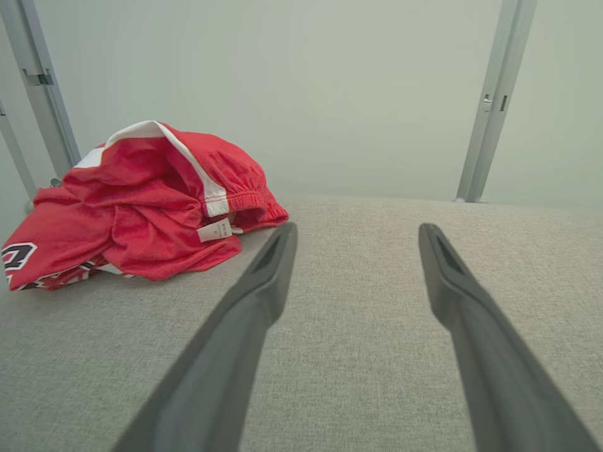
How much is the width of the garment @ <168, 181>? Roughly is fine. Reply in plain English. The physical width of the garment @ <168, 181> comes out to 0.13 metres.
